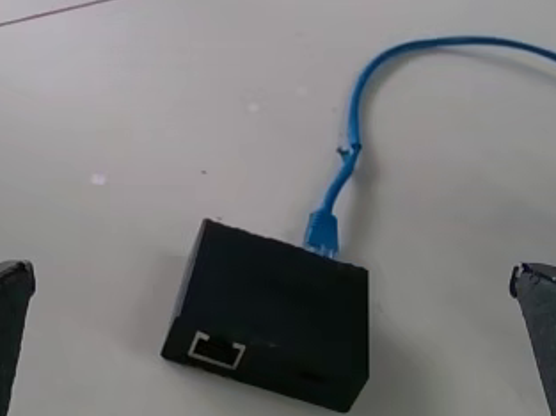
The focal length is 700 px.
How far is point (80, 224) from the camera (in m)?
0.23
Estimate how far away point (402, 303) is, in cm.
23.6
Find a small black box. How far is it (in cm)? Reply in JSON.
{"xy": [270, 315], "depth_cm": 19.5}
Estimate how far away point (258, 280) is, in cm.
20.3
